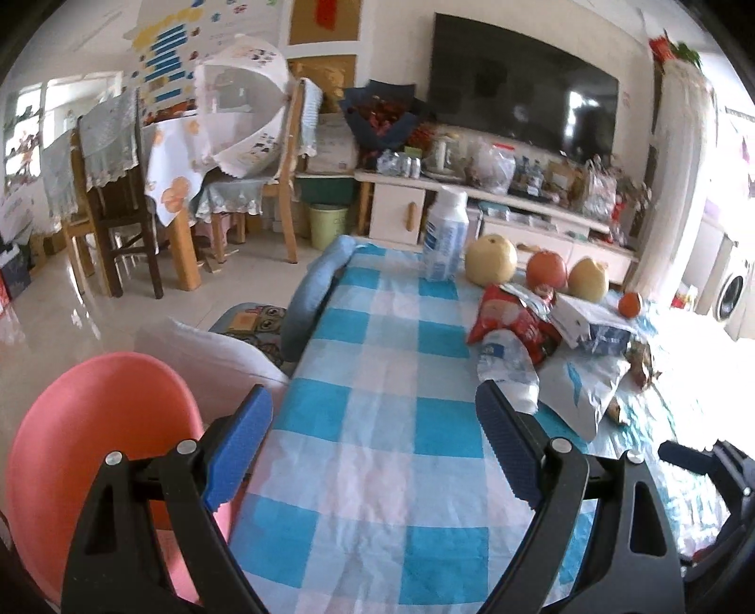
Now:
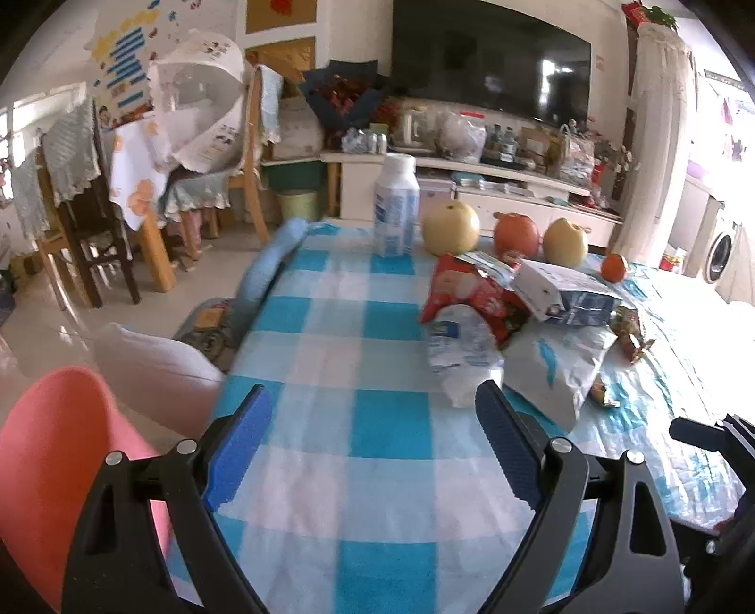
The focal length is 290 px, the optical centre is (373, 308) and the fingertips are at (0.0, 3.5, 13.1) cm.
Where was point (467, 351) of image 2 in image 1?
[509, 370]
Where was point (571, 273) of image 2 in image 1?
[597, 308]
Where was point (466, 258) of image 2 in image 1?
[506, 289]
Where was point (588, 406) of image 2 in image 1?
[605, 423]
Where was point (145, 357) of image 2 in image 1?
[203, 352]
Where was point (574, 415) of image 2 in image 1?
[594, 429]
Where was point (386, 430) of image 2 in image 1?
[444, 433]
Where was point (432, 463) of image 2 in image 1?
[483, 461]
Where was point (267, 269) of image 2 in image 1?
[324, 282]
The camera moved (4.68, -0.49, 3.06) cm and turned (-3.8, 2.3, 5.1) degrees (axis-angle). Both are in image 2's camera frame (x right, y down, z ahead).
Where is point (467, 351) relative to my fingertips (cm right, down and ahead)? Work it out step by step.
In image 1: (509, 370)
Lens distortion: too large to triangulate
Estimated depth ≈ 22.3 cm
Right of the camera ≈ 7.6 cm
Down from the camera ≈ 3.5 cm
From the fingertips = (right, down, depth) − fingertips = (7.6, 3.5, 22.3) − (0.0, 3.5, 13.1) = (7.6, 0.0, 9.2) cm
Between the fingers? no
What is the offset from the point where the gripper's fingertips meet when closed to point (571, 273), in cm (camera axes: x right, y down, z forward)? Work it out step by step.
In image 1: (597, 308)
Lens distortion: too large to triangulate
Estimated depth ≈ 23.3 cm
Right of the camera ≈ 19.4 cm
Down from the camera ≈ -3.4 cm
From the fingertips = (right, down, depth) − fingertips = (19.4, -3.4, 23.3) − (0.0, 3.5, 13.1) = (19.4, -6.9, 10.2) cm
Between the fingers? no
